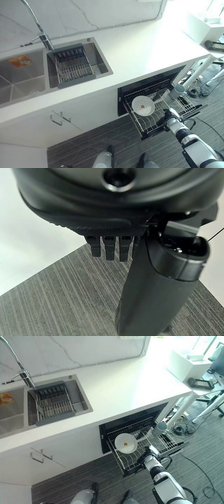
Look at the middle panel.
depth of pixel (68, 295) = 60.7 centimeters.
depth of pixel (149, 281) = 5.8 centimeters.
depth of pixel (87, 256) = 65.9 centimeters.
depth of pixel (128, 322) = 8.0 centimeters.
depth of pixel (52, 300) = 61.3 centimeters.
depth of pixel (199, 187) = 4.3 centimeters.
